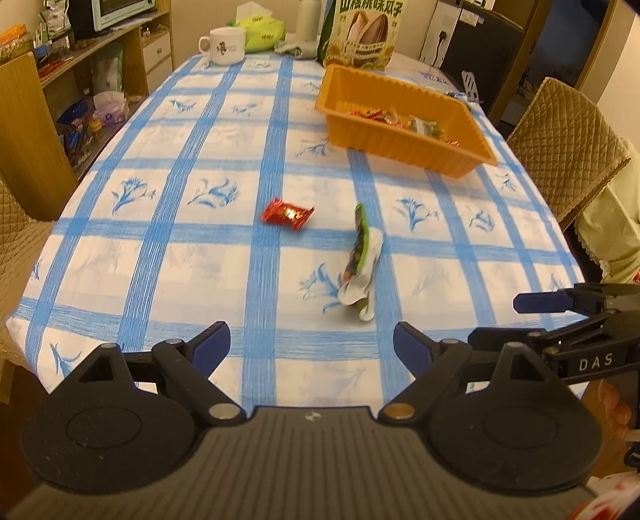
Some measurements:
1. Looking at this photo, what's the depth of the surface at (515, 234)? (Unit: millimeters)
about 375 millimeters
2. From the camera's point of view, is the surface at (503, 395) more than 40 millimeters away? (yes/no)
yes
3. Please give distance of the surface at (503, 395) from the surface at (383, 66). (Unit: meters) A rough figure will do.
about 0.81 meters
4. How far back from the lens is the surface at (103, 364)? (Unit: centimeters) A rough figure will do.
about 7 centimeters
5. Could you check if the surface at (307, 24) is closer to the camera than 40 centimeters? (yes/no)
no
